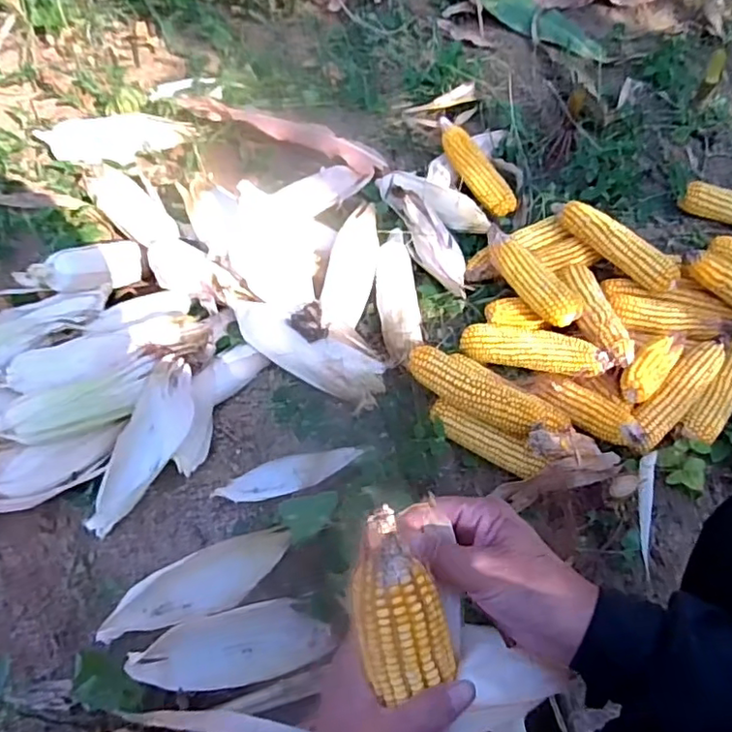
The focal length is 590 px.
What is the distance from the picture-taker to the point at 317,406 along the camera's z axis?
824 millimetres

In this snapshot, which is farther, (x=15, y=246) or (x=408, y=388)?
(x=15, y=246)

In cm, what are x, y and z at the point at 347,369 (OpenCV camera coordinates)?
(-1.8, 0.8, 77.9)

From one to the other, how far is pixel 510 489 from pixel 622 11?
115.8 cm

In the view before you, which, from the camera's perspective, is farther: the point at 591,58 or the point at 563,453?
the point at 591,58

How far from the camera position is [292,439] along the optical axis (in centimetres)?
79.7

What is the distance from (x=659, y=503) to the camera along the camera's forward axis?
70.7cm

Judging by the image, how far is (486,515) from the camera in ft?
1.135

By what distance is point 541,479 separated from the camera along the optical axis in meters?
0.677

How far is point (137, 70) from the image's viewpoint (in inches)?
47.26

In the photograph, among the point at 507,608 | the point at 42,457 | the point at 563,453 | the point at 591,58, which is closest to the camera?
the point at 507,608

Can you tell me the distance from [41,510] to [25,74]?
876mm

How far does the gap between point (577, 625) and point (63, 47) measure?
4.621ft

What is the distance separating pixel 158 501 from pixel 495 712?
56.6cm

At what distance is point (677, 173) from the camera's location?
0.985 meters

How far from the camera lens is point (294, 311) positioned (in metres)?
0.815

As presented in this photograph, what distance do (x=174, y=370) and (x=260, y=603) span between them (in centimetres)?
29.7

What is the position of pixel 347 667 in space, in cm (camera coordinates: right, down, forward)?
(-0.9, 17.9, 33.7)

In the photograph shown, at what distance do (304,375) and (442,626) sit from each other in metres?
0.519

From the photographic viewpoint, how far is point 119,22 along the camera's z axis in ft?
4.286

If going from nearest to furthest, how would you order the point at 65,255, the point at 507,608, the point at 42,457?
the point at 507,608 → the point at 42,457 → the point at 65,255

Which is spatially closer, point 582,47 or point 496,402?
point 496,402

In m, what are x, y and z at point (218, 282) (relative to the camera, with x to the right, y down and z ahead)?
(-0.190, -0.107, 0.833)
